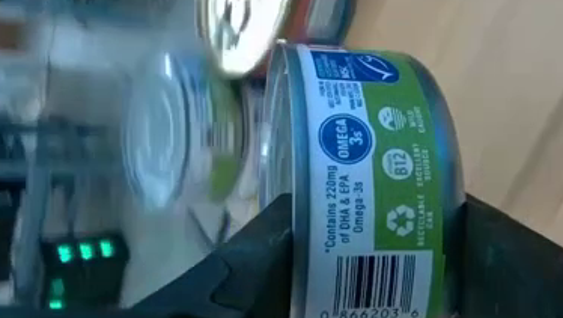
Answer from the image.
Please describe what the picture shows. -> The picture shows a can with a green, white and blue label held between dark gripper fingers, with other cans and a blurred background to the left and a light wooden surface to the right.
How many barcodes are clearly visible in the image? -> One barcode.
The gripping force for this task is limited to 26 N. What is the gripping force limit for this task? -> The gripping force limit is 26 N.
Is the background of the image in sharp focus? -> No, the background on the left side is noticeably blurred.
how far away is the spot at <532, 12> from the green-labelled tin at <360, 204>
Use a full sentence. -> The 3D distance between the green-labelled tin at <360, 204> and the spot at <532, 12> comes to 0.12 meters.
